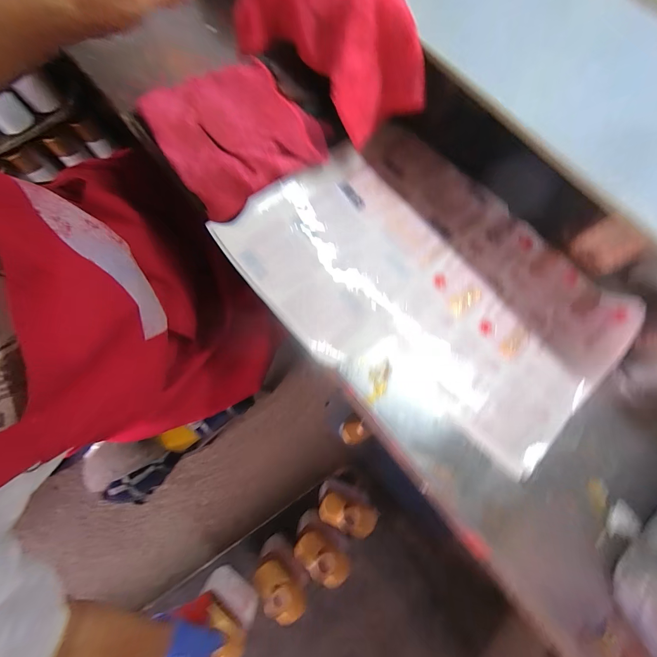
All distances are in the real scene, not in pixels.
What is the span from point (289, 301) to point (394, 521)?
690 millimetres

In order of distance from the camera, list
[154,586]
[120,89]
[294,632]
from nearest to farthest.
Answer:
[120,89] → [294,632] → [154,586]

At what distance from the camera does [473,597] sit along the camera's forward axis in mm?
682

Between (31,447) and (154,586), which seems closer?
(31,447)

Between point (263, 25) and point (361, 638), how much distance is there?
1.110 m

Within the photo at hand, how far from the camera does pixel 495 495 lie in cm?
29.1

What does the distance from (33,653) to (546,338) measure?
21.61 inches

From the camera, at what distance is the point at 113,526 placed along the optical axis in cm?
80.4

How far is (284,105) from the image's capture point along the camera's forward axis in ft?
1.149

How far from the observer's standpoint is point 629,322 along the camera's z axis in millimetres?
337

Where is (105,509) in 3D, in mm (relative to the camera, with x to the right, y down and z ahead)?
(-594, 481, 813)

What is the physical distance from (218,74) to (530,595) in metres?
0.624

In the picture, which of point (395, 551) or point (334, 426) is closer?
point (395, 551)

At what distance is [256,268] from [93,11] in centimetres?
28.5

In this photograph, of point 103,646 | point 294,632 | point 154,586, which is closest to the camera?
point 103,646

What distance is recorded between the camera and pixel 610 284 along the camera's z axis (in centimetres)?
36.8

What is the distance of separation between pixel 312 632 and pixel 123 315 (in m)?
0.801

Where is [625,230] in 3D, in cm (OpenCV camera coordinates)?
(31.7, -10.5, 32.6)

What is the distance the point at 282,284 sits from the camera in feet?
1.092

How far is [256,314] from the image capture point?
488 mm

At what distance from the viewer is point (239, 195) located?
0.335 m

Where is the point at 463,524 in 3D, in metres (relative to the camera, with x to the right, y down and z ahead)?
(0.128, 0.185, 0.289)

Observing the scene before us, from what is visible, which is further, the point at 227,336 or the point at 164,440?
the point at 164,440
